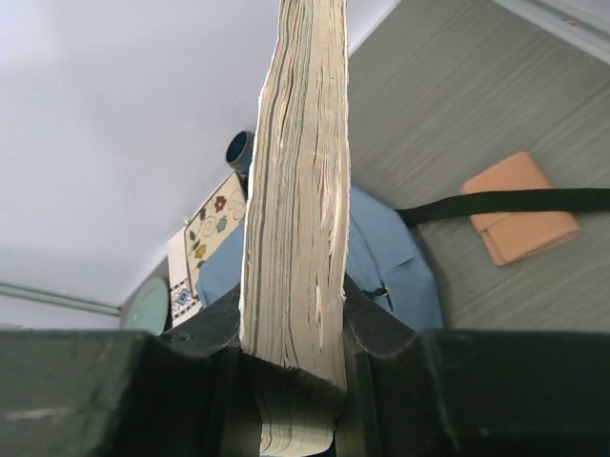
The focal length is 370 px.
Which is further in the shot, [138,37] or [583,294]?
[138,37]

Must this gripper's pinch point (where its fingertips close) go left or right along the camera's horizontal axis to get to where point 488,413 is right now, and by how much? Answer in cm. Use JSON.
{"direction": "right", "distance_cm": 1.8}

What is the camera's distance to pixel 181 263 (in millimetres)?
866

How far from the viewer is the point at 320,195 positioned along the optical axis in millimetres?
102

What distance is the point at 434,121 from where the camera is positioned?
20.24 inches

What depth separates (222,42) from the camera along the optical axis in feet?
2.18

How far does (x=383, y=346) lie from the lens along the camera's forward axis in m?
0.07

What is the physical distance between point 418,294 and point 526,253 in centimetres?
11.1

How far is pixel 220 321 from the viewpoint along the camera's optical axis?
87 mm

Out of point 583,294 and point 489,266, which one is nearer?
point 583,294

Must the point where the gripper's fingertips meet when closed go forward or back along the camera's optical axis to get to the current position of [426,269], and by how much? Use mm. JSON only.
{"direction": "forward", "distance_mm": 260}

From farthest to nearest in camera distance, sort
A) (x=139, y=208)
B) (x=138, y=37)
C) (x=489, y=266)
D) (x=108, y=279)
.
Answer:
(x=108, y=279)
(x=139, y=208)
(x=138, y=37)
(x=489, y=266)

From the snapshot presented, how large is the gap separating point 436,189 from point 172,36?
0.51 metres

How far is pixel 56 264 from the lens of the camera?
937mm

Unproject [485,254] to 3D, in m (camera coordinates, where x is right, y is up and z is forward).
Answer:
(0.194, -0.029, 0.402)

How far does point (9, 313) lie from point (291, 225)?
1.10 m

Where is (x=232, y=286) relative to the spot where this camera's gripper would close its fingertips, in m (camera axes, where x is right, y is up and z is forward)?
(-0.106, -0.067, 0.396)

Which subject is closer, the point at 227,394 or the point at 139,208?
the point at 227,394

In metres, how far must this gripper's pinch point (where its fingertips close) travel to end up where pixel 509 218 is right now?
0.31

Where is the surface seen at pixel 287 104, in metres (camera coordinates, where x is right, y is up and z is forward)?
(-0.005, 0.035, 0.107)

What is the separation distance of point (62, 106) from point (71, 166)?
0.14m

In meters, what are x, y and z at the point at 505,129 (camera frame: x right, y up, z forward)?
(0.235, 0.117, 0.436)

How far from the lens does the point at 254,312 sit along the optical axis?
0.294 feet

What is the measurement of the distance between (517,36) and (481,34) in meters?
0.05

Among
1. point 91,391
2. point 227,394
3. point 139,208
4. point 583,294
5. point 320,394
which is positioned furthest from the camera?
point 139,208

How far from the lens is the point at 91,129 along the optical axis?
2.352 feet

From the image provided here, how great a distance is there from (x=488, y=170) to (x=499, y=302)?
14.4 centimetres
